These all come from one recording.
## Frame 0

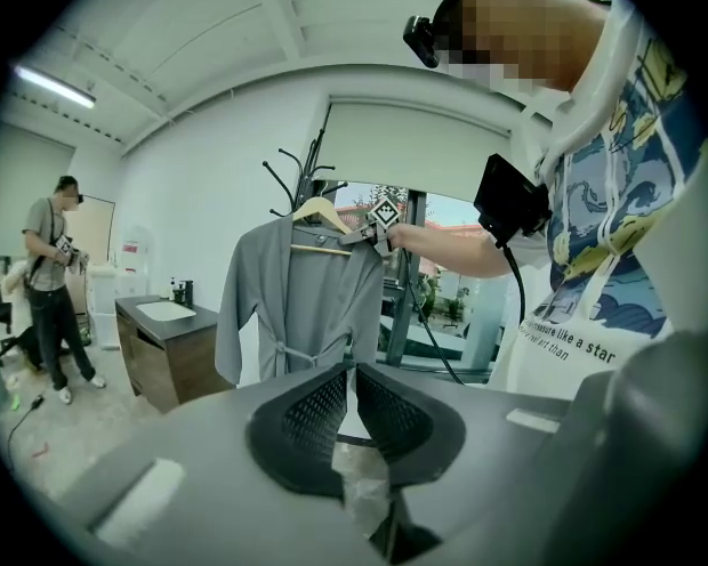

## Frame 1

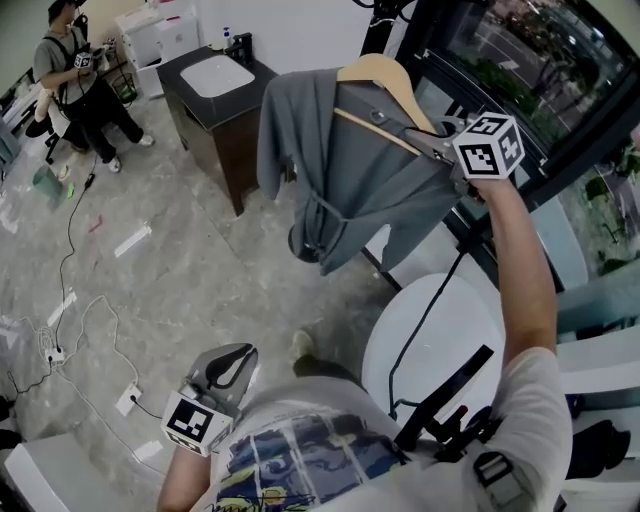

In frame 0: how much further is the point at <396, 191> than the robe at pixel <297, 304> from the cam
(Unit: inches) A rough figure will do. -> 23 inches
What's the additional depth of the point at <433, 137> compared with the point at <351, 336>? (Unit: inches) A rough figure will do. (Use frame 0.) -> 18 inches
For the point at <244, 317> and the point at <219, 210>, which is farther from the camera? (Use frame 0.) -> the point at <219, 210>
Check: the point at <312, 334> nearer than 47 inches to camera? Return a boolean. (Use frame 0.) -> true
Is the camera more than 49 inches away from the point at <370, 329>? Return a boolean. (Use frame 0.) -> false
